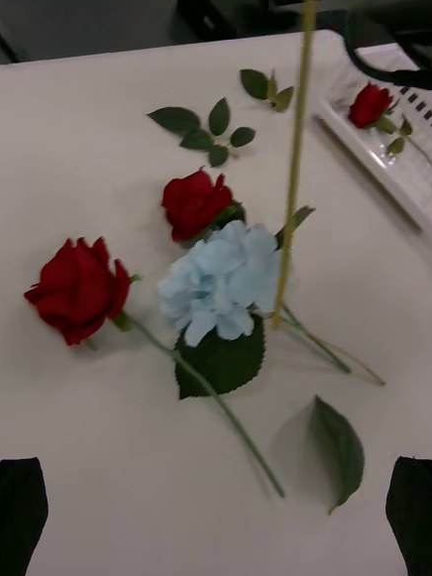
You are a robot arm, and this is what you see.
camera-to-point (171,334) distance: 401 millimetres
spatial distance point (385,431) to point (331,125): 532 millimetres
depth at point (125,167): 477 millimetres
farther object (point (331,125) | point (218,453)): point (331,125)
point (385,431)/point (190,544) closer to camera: point (190,544)
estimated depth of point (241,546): 337 millimetres
